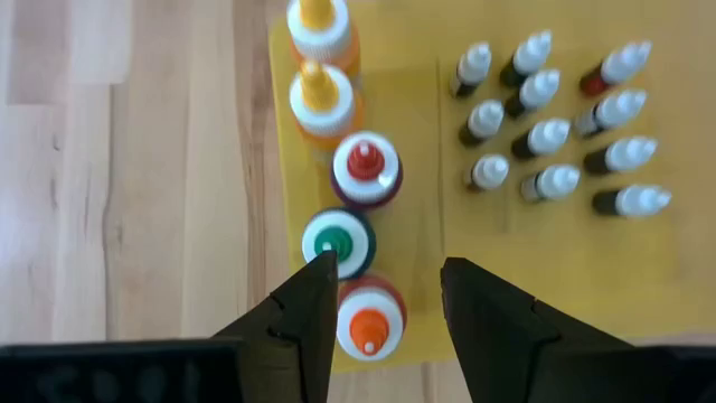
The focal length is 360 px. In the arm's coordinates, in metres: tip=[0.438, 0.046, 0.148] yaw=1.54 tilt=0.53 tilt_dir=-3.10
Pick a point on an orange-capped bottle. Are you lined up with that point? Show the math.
Orange-capped bottle: at (371, 320)
Going straight down, the gripper lands at: (386, 269)
Error right in the picture ≈ -0.007 m
Error up in the picture ≈ -0.019 m
Picture right, in the arm's axes = (cos(yaw), sin(yaw)) = (cos(1.54), sin(1.54)) = (0.031, 1.000)
Picture up, in the arm's axes = (-sin(yaw), cos(yaw)) = (-1.000, 0.031)
Move = error right × picture right + error up × picture up = -0.007 × (0.031, 1.000) + (-0.019) × (-1.000, 0.031) = (0.019, -0.008) m
Goal = tip + move = (0.438, 0.046) + (0.019, -0.008) = (0.457, 0.038) m
Length of the move = √(0.019² + (-0.008)²) = 0.021 m
Lined up (within 0.02 m)? 0.021 ≥ 0.02, so no
